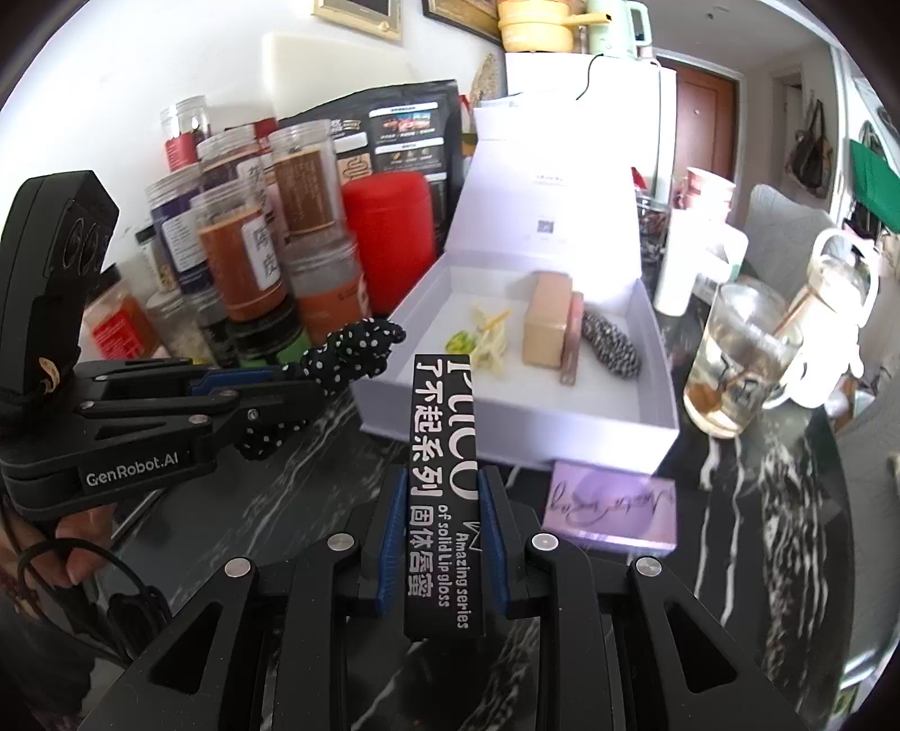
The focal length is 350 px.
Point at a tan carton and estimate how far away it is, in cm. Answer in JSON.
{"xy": [543, 321], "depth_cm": 27.6}
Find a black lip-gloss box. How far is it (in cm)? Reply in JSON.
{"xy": [442, 478], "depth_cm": 11.8}
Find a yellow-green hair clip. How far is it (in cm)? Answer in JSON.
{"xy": [478, 341], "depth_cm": 30.1}
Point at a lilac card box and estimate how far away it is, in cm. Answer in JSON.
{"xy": [611, 509], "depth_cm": 18.4}
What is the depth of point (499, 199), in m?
0.38
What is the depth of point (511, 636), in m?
0.15
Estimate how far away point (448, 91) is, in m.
0.33
